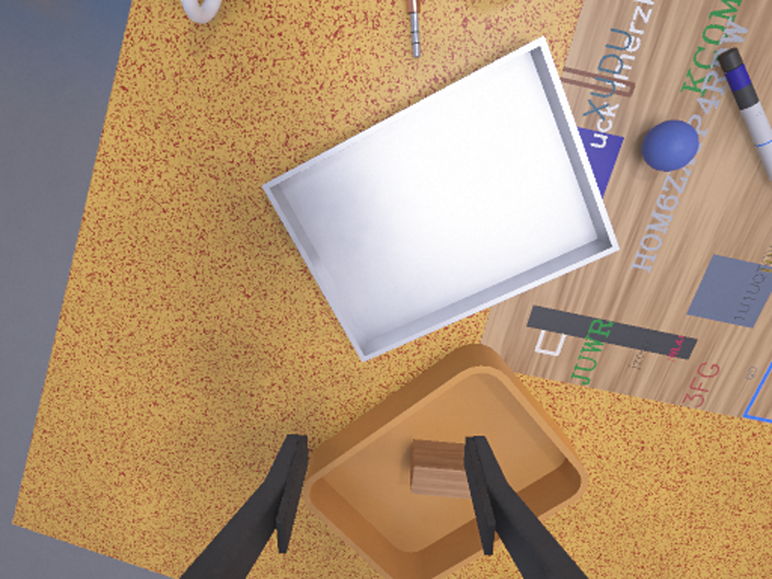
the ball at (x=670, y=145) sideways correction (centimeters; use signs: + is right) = 20.3
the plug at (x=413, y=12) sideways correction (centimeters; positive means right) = 1.9
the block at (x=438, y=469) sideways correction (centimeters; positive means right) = 4.6
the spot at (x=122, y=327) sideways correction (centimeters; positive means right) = -24.6
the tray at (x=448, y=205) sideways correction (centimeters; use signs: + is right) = 5.0
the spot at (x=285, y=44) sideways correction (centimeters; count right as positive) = -7.8
